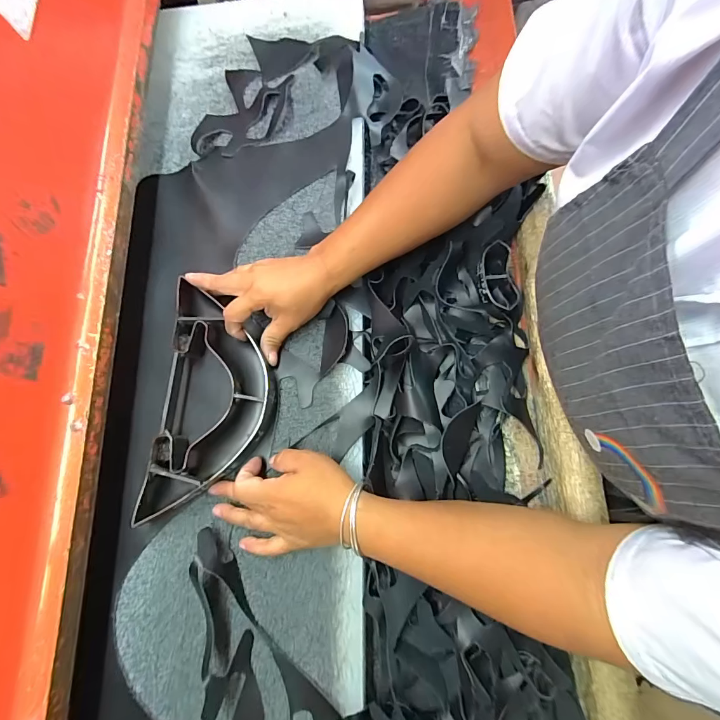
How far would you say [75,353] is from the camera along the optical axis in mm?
373

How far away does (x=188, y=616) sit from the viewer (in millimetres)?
377

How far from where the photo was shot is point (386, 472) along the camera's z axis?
42.1 centimetres

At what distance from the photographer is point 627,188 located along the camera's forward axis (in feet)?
0.70

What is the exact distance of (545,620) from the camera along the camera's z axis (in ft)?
0.89

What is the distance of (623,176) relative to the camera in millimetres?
214

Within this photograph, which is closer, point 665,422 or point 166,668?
point 665,422

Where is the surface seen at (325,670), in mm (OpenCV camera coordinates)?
(-33, 296, 353)

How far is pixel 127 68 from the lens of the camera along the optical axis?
468 mm

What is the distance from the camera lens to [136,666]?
1.211 feet

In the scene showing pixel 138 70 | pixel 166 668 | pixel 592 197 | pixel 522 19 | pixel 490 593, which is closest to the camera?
pixel 592 197

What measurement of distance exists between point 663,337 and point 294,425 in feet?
1.08

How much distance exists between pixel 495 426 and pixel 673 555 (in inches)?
7.33

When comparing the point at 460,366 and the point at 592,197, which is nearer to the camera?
the point at 592,197

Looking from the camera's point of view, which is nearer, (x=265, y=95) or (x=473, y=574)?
(x=473, y=574)

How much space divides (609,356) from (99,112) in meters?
0.70

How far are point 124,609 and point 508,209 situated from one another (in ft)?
1.94

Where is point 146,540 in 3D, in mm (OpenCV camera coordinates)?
(-226, 191, 394)

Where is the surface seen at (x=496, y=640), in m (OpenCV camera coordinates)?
(0.127, 0.260, 0.344)

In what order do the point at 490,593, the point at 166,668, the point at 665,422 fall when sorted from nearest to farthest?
the point at 665,422, the point at 490,593, the point at 166,668

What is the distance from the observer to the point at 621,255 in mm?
219

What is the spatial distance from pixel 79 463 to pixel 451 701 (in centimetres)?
41.3

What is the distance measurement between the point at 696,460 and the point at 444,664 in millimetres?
313
